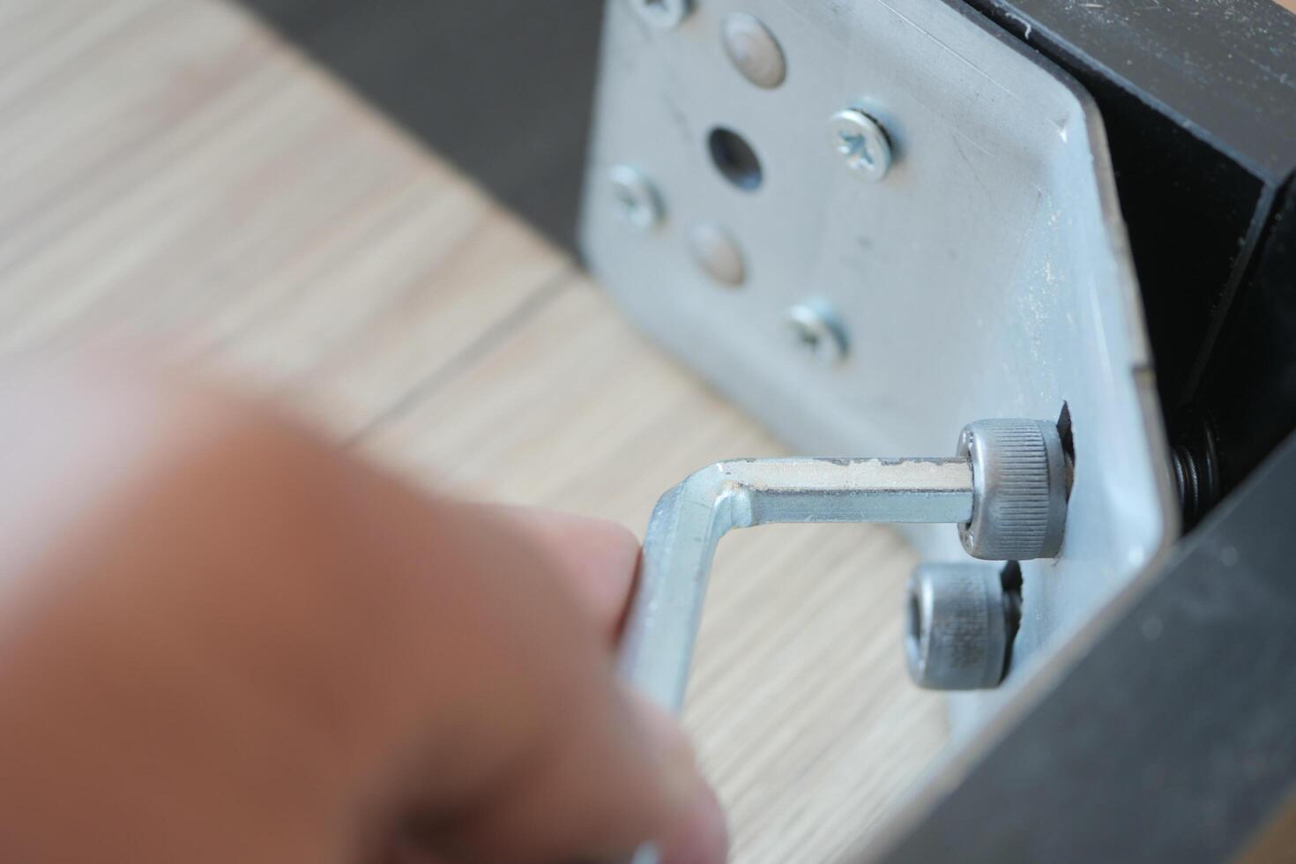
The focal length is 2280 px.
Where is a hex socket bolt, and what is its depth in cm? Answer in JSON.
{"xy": [958, 626], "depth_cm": 22.7}
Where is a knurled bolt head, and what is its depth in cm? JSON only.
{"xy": [1015, 490], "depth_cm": 20.5}
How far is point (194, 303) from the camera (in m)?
0.300
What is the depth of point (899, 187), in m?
0.237
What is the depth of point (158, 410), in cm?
13.3
